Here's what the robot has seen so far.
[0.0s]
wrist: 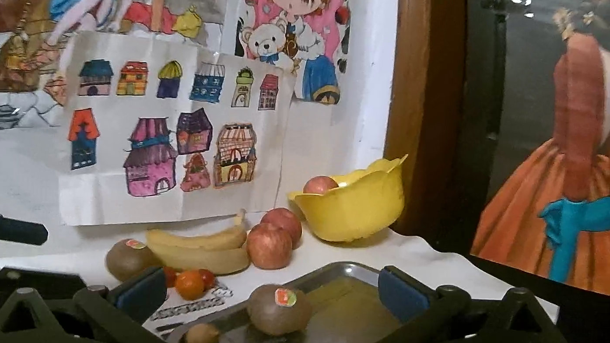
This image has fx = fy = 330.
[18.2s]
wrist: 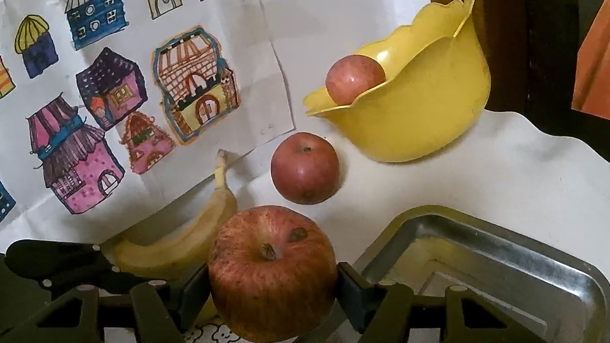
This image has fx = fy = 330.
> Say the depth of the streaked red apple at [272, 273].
0.113 m.
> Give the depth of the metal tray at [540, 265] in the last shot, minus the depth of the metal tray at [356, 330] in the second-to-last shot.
-0.149 m.
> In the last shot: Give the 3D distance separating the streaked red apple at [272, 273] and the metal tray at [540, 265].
0.216 m.
